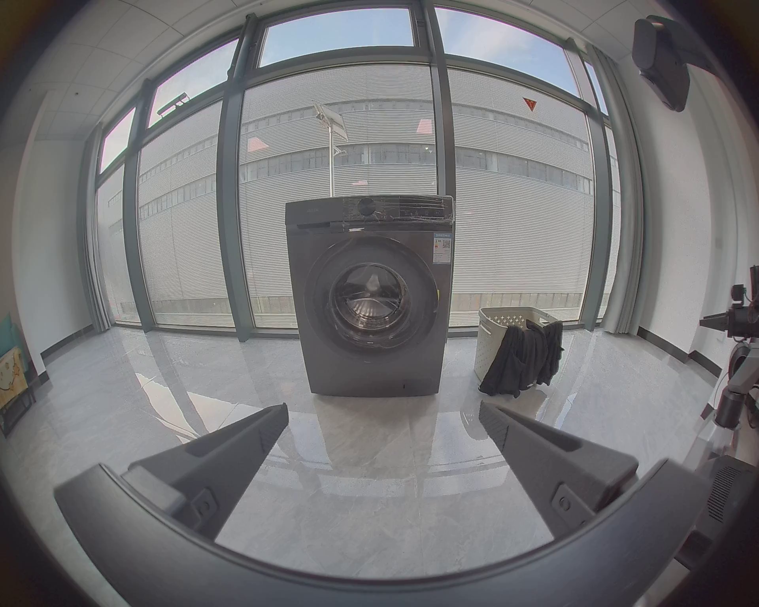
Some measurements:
> So in this shot, is the washing machine at (370, 260) right or left of the cloth at (528, 355)?
left
> Is the width of the washing machine at (370, 260) greater than 0.4 m? (Y/N)
Y
> Judging by the image, which way, down or up, should the washing machine at (370, 260) go to reach the cloth at (528, 355)?
down
